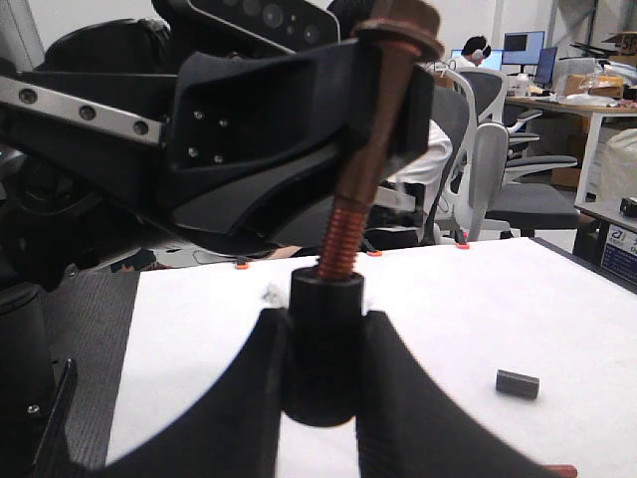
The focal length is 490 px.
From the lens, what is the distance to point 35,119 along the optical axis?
15.6 centimetres

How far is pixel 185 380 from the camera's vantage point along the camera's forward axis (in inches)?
16.92

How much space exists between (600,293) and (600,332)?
0.346 feet

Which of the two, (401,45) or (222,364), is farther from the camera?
(222,364)

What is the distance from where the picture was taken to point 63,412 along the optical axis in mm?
384

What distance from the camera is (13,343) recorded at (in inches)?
13.84

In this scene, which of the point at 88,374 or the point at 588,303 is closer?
the point at 88,374

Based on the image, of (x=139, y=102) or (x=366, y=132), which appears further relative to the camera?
(x=139, y=102)

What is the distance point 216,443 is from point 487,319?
0.524m

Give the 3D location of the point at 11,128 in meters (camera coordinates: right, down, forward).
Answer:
(-0.100, -0.028, 0.156)

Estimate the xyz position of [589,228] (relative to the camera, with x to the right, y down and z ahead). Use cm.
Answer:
(41.6, 1.9, 76.5)

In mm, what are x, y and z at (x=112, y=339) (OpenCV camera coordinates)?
(-213, 124, 492)

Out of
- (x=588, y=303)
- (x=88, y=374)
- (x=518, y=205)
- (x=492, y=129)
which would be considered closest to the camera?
(x=88, y=374)

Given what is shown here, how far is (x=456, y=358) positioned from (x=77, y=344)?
372 mm

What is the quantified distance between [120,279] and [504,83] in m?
3.261

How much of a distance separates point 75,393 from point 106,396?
0.027 meters

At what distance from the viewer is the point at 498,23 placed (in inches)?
179.03

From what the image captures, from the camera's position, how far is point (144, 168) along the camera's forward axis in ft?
0.531

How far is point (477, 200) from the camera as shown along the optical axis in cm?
125.2

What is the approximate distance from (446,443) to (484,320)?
50.7 cm

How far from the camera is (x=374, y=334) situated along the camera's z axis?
10.2 cm

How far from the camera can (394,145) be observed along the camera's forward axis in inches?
4.96

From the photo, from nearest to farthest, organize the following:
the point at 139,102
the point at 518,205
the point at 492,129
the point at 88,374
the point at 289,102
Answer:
the point at 289,102 < the point at 139,102 < the point at 88,374 < the point at 492,129 < the point at 518,205
